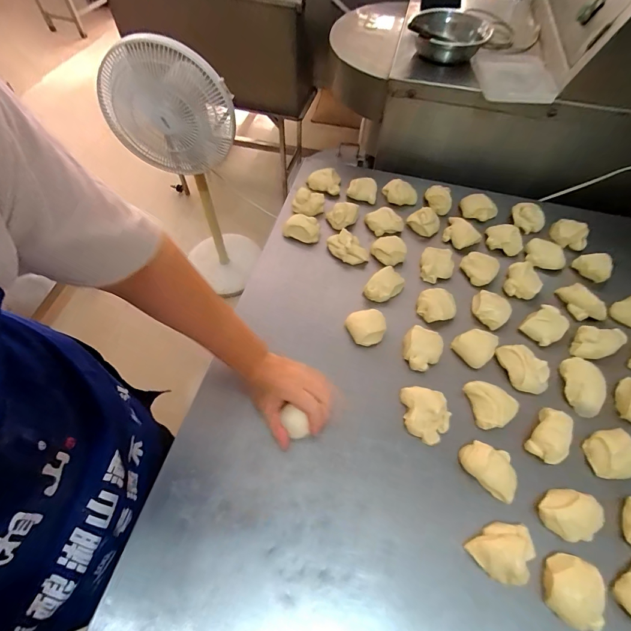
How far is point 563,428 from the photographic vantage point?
1.547 ft

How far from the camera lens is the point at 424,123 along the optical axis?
78.1cm

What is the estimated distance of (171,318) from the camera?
17.10 inches

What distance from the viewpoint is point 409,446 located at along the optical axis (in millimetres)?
492

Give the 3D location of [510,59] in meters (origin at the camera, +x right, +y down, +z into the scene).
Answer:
(0.411, -0.542, 0.743)

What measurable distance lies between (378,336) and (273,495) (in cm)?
27.1

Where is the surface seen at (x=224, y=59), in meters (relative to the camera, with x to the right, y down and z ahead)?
(-0.333, -0.939, 1.287)

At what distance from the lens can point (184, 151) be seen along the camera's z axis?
1.001 metres

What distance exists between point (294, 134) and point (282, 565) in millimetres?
1936

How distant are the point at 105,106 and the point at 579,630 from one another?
1.381m

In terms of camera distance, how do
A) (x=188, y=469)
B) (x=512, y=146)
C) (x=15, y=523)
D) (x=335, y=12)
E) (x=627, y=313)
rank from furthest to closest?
(x=335, y=12) → (x=512, y=146) → (x=627, y=313) → (x=188, y=469) → (x=15, y=523)

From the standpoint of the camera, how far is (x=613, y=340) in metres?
0.554

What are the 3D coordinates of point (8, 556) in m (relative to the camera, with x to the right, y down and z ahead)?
(-0.316, 0.248, 0.362)

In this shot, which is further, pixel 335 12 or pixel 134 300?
pixel 335 12

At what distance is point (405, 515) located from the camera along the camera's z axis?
444mm

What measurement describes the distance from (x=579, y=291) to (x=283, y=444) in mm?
543

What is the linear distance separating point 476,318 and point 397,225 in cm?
22.6

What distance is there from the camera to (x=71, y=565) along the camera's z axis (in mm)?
457

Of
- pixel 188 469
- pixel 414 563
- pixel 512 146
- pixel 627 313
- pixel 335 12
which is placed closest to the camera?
pixel 414 563

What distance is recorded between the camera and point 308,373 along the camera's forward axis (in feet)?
1.573

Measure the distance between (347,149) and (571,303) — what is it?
91.3 cm

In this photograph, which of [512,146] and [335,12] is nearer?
[512,146]

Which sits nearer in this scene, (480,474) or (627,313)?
(480,474)
